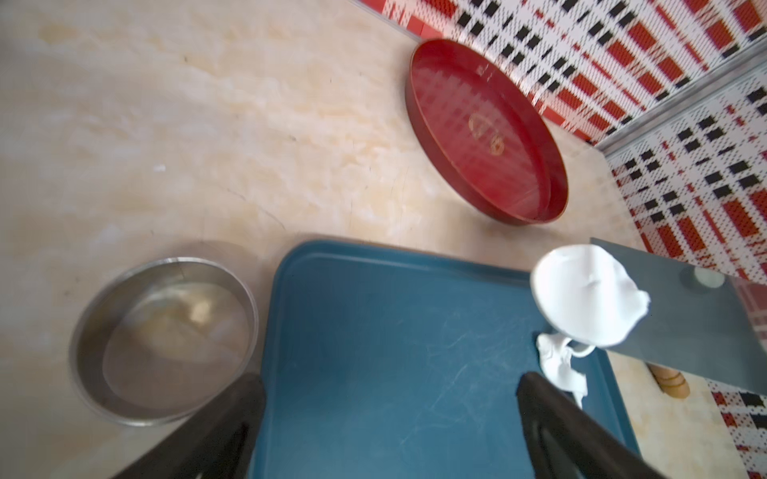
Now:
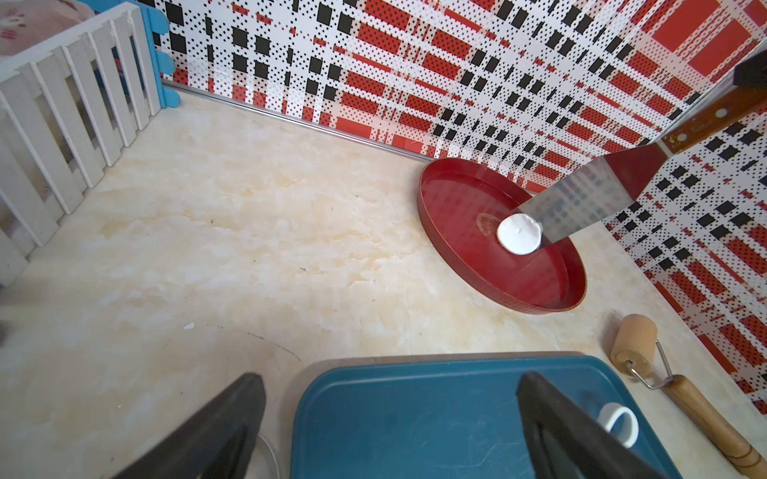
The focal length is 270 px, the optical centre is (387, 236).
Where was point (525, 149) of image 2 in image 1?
[555, 65]
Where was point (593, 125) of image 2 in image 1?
[636, 49]
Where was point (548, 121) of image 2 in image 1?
[589, 33]
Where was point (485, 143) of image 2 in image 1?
[513, 48]
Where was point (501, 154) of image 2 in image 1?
[527, 67]
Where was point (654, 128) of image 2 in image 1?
[701, 65]
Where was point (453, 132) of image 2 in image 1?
[480, 26]
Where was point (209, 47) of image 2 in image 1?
out of view
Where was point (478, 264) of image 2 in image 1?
[480, 176]
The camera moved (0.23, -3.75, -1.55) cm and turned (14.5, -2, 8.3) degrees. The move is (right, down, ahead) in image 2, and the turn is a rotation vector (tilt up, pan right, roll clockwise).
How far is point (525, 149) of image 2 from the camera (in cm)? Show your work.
Match in image 1: (555, 65)
Lens distortion: small, but non-square pixels can throw off triangulation
Depth ≈ 60.9 cm
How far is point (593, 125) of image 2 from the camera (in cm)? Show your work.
Match in image 1: (636, 49)
Lens distortion: small, but non-square pixels can throw off triangulation
Depth ≈ 58.4 cm
